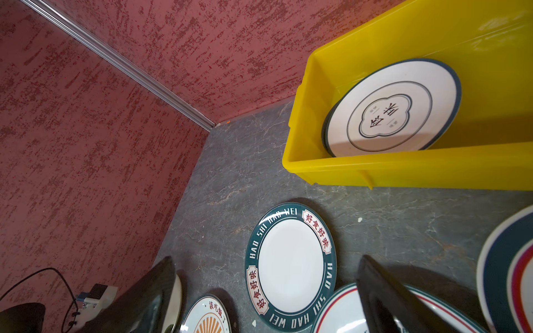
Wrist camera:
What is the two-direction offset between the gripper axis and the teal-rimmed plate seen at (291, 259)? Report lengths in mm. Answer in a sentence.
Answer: The sideways and vertical offset from the gripper's axis to the teal-rimmed plate seen at (291, 259) is 47 mm to the right and 191 mm down.
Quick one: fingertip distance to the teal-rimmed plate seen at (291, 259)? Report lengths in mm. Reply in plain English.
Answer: Straight-line range from the fingertips to the teal-rimmed plate seen at (291, 259): 250 mm.
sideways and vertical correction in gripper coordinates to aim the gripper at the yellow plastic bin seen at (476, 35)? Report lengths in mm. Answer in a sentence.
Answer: The in-plane displacement from the gripper axis to the yellow plastic bin seen at (476, 35) amounts to 304 mm to the right and 122 mm up.
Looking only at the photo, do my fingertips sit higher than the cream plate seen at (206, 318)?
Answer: Yes.
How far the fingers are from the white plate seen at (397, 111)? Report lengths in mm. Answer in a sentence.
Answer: The white plate seen at (397, 111) sits 298 mm from the gripper's fingertips.
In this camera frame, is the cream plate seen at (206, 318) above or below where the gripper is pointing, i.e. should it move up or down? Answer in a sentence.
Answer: In the camera picture, the jaws need to travel toward the cream plate seen at (206, 318) by going down.
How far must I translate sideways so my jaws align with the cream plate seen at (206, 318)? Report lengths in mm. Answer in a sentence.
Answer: Relative to the jaws, the side-to-side position of the cream plate seen at (206, 318) is 120 mm to the left.
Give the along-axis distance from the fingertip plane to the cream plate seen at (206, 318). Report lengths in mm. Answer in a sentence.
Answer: Ignoring sideways offset, the cream plate seen at (206, 318) is ahead of the fingertips along the approach axis by 149 mm.
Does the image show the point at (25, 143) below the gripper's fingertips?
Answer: No.
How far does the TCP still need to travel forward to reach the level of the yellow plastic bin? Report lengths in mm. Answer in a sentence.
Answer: Depth-wise, along the approach, the yellow plastic bin lies in front of the fingers by 255 mm.
